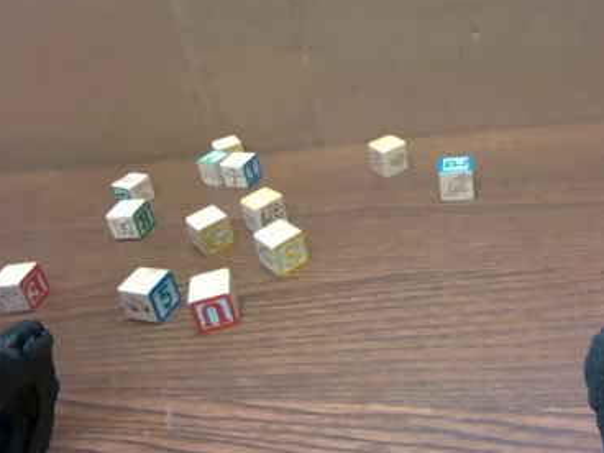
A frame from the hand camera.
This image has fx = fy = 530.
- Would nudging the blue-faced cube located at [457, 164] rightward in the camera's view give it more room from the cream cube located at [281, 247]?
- Yes.
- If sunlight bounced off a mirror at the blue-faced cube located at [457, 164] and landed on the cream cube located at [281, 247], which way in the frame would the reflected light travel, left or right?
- Left.
